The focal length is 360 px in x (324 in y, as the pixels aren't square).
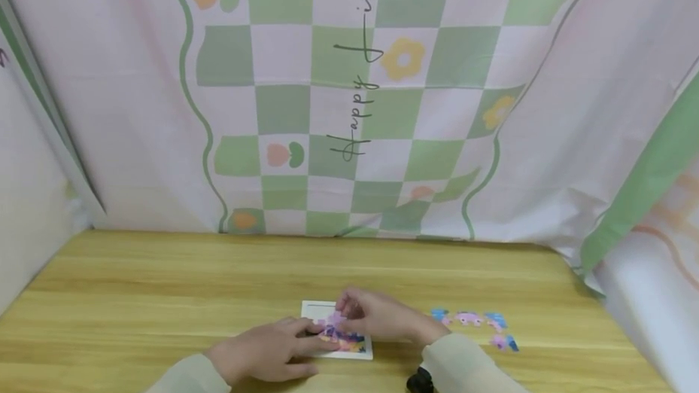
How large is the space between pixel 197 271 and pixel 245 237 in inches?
5.54

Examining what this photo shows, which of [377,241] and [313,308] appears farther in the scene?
[377,241]

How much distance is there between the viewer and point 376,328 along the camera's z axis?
0.504 meters

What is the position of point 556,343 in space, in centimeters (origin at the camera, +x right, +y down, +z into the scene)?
(32.0, 25.5, 58.9)

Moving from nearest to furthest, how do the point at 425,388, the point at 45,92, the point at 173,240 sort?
the point at 425,388
the point at 45,92
the point at 173,240

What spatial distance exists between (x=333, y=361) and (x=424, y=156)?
0.386 metres

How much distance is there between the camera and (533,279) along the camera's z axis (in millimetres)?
712

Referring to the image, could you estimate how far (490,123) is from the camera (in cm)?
60.7

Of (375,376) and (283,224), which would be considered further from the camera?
(283,224)

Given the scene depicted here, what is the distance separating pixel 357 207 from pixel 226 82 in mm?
333

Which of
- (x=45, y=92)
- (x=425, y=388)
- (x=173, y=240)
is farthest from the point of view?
(x=173, y=240)

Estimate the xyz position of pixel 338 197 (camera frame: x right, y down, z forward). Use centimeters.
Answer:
(-2.2, 0.2, 67.5)

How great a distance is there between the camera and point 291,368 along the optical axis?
452 mm

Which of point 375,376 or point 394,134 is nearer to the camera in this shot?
point 375,376

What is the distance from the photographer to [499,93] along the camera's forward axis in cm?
56.6

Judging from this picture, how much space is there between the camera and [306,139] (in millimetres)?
603

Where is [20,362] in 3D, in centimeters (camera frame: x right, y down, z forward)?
(-46.3, 25.9, 44.1)

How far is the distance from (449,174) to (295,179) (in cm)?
27.2

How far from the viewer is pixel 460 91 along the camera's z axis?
56.1cm

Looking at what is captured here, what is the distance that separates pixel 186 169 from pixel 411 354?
1.670ft

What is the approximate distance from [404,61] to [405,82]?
0.102 feet

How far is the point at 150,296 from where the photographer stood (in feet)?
1.870

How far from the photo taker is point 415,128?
0.591 m
